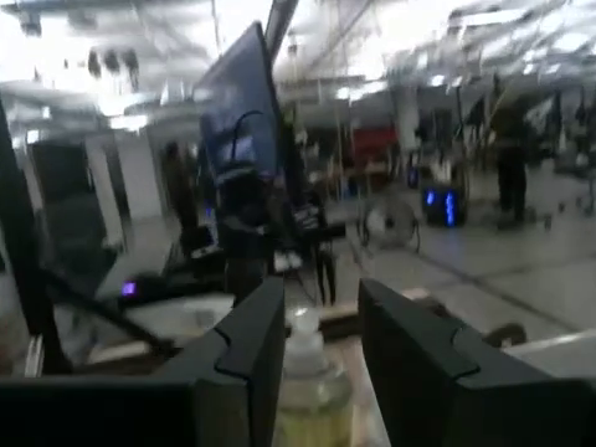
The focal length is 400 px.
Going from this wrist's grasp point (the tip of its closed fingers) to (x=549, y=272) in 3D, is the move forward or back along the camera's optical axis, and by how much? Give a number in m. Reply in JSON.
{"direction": "forward", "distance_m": 2.629}

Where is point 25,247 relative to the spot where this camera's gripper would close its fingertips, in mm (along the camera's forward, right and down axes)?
(542, -462, 21)

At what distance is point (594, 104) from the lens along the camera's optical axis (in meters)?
4.10

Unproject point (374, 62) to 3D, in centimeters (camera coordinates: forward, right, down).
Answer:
(400.9, 75.1, -158.8)

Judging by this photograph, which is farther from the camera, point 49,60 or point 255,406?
point 49,60

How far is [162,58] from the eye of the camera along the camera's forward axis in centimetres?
365.7

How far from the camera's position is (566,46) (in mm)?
4063

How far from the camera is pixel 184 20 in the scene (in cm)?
356.6

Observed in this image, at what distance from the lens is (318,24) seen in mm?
3879

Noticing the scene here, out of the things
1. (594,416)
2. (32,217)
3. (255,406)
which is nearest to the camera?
(594,416)

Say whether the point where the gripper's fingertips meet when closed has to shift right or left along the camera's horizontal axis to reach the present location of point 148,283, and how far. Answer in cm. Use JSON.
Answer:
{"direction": "left", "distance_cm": 28.1}

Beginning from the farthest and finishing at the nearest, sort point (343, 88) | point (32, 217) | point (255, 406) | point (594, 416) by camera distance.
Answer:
point (343, 88)
point (32, 217)
point (255, 406)
point (594, 416)

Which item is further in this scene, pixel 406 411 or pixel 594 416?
pixel 406 411

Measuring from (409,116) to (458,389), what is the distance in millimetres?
4342

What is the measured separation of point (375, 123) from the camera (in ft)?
13.39

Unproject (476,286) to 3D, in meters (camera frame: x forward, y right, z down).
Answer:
(2.673, 1.164, 0.411)

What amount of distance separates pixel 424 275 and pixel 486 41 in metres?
2.62

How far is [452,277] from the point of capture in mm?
2825

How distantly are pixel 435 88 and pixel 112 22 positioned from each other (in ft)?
10.19

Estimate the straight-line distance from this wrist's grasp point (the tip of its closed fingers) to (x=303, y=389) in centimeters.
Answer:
21.8

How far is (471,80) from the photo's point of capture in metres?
4.09

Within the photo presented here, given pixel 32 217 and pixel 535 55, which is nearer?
pixel 32 217

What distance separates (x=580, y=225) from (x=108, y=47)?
4.41 m

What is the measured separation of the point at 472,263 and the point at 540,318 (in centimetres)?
81.5

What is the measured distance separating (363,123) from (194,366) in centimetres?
418.8

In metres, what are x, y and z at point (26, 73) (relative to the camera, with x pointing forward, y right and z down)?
(3.398, -2.363, -1.304)

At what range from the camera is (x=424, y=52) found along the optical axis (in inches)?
158.50
